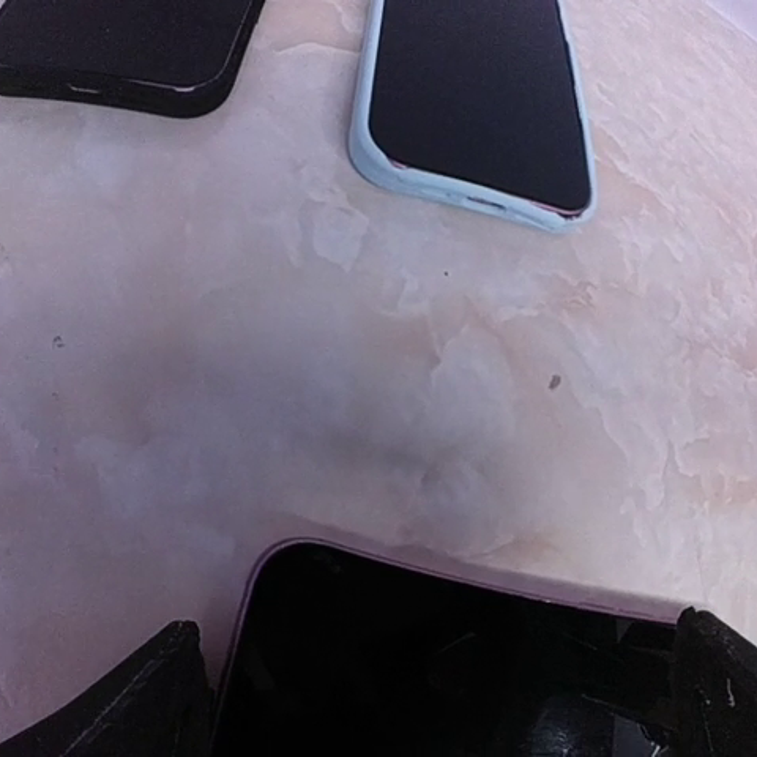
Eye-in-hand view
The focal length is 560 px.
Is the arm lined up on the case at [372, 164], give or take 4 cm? nope
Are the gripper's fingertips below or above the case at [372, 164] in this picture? below
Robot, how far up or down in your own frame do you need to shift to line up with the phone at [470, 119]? 8.9 cm up
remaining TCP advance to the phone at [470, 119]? 10.1 cm
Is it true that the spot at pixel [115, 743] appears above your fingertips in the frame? nope
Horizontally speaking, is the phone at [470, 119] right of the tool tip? yep
